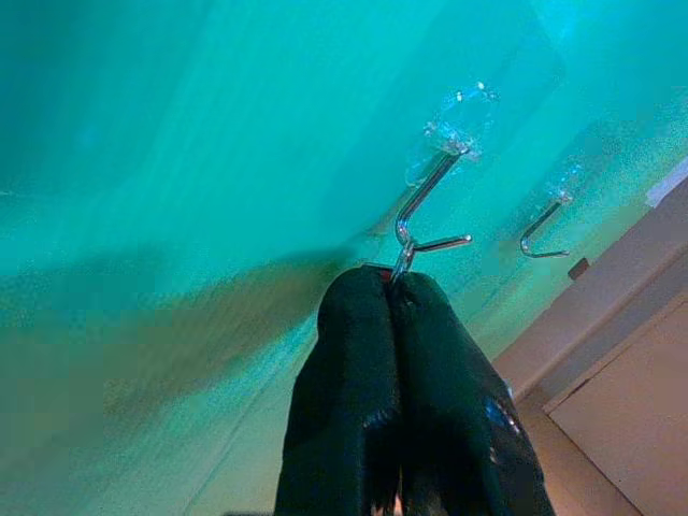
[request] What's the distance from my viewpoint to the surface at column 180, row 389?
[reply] 9.9 cm.
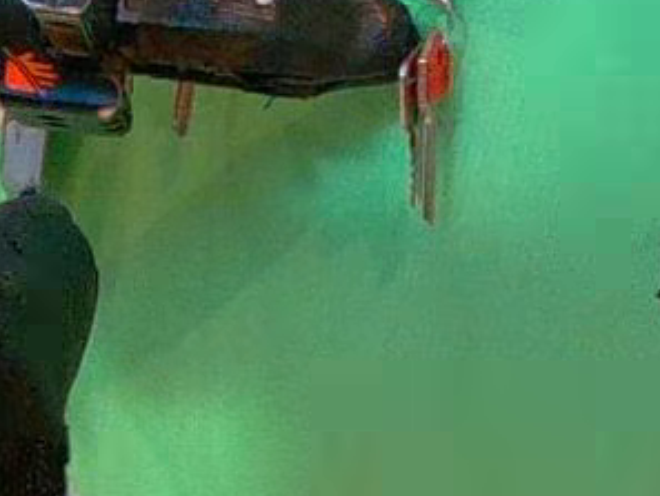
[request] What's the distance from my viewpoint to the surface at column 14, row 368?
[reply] 7.6 cm.
